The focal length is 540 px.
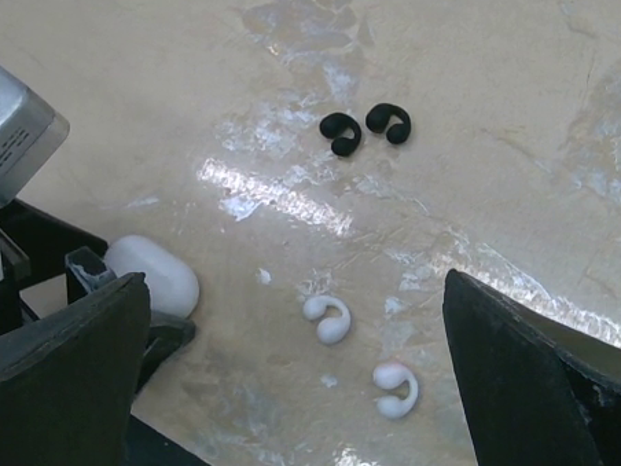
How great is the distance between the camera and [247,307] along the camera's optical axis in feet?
1.047

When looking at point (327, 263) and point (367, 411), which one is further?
point (327, 263)

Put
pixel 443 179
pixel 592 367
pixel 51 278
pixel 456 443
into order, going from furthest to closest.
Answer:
pixel 51 278 → pixel 443 179 → pixel 456 443 → pixel 592 367

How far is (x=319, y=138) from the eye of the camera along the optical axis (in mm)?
334

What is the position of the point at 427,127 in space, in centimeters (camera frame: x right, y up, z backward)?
(6.9, 6.2, -31.8)

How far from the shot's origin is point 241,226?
33.3 centimetres

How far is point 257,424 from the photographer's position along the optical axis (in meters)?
0.301

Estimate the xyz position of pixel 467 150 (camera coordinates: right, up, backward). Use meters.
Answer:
(0.089, 0.047, -0.308)

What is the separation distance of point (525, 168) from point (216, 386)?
213mm

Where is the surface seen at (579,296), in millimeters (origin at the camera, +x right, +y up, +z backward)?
(136, -32, -276)

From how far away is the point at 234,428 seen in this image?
0.999 feet

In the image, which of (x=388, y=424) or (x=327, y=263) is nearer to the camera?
(x=388, y=424)

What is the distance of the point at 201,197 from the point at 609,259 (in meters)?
0.235

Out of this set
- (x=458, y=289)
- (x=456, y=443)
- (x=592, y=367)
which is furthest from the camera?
(x=456, y=443)

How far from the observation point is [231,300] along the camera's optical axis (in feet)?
1.058

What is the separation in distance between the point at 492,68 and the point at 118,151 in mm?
249

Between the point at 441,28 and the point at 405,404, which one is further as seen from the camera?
the point at 441,28

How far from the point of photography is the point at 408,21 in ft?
1.107

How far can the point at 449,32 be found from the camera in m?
0.328

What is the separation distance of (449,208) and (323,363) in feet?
0.364

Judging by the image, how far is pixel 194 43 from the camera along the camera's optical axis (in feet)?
1.232

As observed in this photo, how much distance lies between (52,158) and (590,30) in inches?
14.16

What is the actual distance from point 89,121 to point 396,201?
0.228 m
